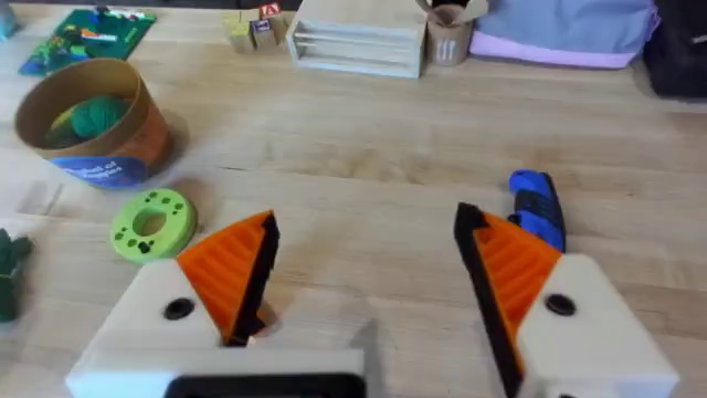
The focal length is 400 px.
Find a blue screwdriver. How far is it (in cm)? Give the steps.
Position in the image: (538, 207)
Opposite edges: (514, 211), (561, 211)
Apparent span = 561 - 514 = 47 px
True span ≈ 4.5 cm
Depth = focal length * true span / apparent span = 400 * 4.5 / 47 = 38.3 cm
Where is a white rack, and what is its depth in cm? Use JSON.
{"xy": [359, 44], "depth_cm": 55.7}
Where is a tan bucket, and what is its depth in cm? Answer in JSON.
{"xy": [94, 122], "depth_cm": 42.6}
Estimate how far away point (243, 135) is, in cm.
53.2
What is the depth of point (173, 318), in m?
0.115
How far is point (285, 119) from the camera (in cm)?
54.1
